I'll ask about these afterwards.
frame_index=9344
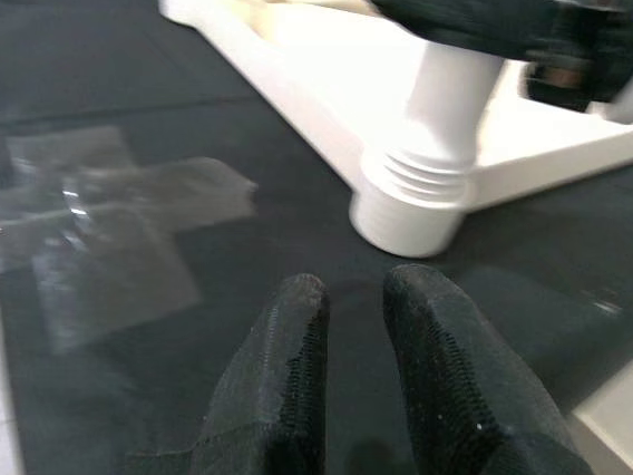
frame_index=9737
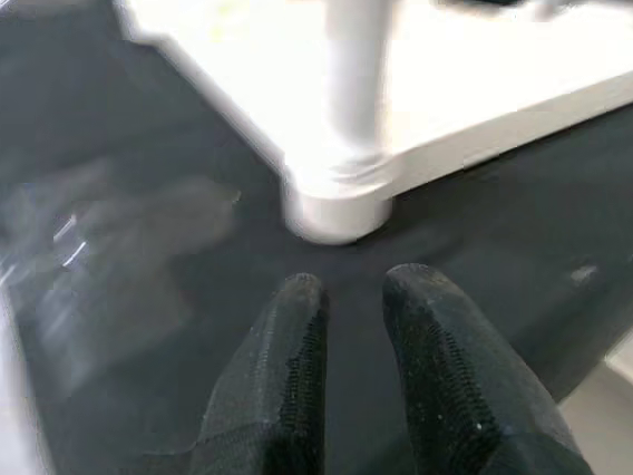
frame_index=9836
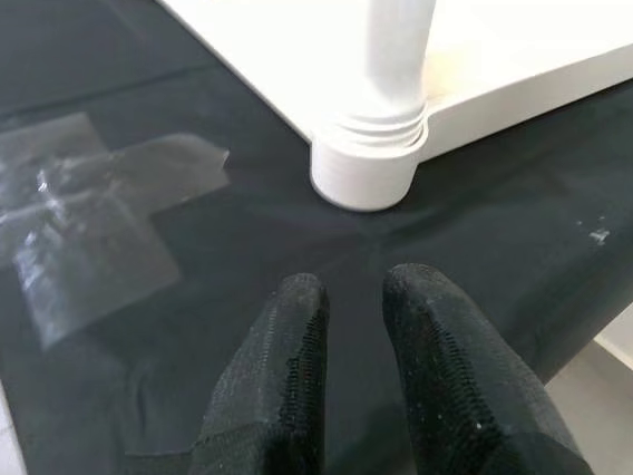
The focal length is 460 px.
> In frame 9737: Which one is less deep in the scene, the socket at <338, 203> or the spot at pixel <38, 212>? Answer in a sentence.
In the depth comparison of the socket at <338, 203> and the spot at pixel <38, 212>, the closer one is the socket at <338, 203>.
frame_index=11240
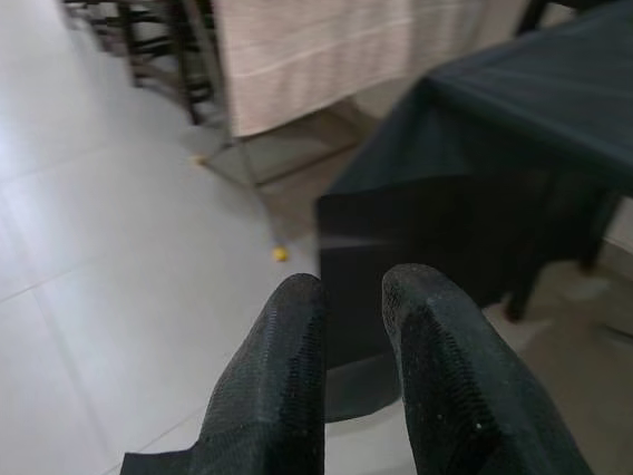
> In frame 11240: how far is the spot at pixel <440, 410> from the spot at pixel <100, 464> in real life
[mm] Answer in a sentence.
A string stretched from the spot at pixel <100, 464> to the spot at pixel <440, 410> would measure 902 millimeters.
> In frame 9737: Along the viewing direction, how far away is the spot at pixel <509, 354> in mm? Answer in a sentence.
The depth of the spot at pixel <509, 354> is 68 millimeters.
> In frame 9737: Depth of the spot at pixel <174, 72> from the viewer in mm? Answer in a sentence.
The camera sees the spot at pixel <174, 72> at a depth of 374 millimeters.
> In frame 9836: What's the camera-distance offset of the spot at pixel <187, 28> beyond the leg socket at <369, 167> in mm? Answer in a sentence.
The spot at pixel <187, 28> sits deeper in the scene than the leg socket at <369, 167>, by 151 millimeters.
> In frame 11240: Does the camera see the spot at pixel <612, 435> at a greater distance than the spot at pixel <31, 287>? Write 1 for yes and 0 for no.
0
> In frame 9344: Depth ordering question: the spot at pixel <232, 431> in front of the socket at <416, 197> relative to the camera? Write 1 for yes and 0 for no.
1
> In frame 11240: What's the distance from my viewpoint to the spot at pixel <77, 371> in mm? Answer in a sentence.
From the look of it, the spot at pixel <77, 371> is 909 millimeters from the camera.
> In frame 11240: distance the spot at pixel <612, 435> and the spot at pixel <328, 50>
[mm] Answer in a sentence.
Measured in 3D, the distance from the spot at pixel <612, 435> to the spot at pixel <328, 50> is 880 millimeters.
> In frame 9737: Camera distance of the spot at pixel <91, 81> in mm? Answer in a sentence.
Relative to the camera, the spot at pixel <91, 81> sits at a depth of 362 millimeters.
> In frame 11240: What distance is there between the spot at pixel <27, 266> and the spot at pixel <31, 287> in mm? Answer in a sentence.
The distance from the spot at pixel <27, 266> to the spot at pixel <31, 287> is 69 millimeters.
